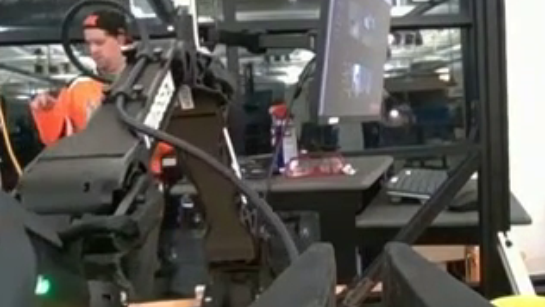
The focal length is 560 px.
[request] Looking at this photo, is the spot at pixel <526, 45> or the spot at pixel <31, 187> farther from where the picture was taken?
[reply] the spot at pixel <526, 45>
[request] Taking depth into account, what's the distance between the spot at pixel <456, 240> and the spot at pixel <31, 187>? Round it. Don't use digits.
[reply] three feet
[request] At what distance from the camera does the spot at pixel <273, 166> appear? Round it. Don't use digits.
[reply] five feet
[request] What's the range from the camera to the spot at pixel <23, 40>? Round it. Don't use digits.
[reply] eleven feet
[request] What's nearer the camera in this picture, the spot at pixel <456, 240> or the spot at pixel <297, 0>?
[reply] the spot at pixel <456, 240>
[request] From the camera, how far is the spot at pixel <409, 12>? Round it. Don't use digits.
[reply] eleven feet
